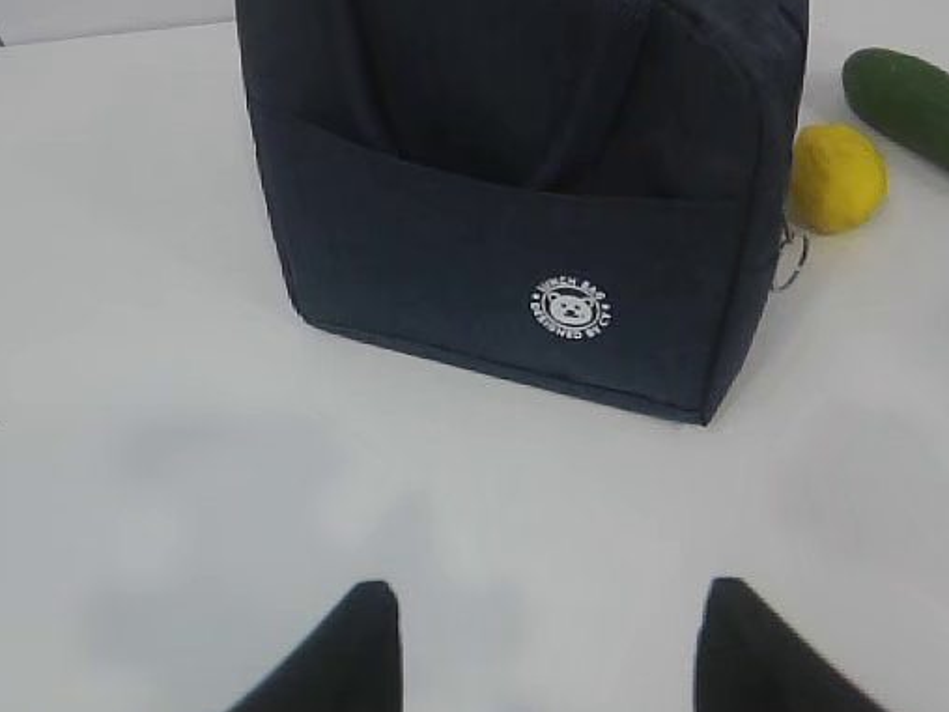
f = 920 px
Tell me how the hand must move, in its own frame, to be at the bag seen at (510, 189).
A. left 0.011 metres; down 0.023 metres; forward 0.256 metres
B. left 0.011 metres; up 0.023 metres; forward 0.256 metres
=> B
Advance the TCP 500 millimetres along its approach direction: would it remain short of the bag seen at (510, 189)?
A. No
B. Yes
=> A
